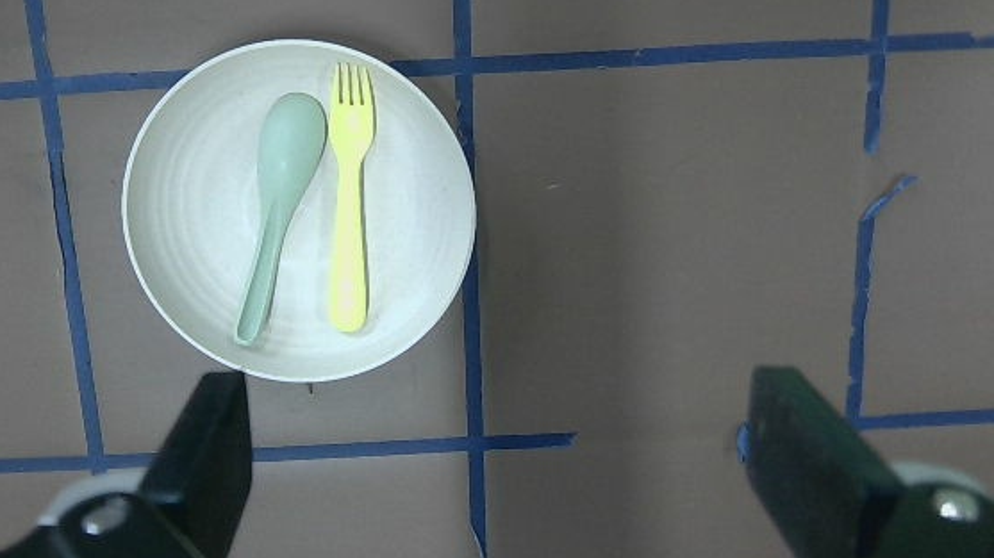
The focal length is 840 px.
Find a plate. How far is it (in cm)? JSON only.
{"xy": [182, 225], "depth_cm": 49.1}
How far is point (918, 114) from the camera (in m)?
0.489
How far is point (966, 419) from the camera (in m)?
0.531
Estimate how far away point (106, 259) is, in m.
0.502
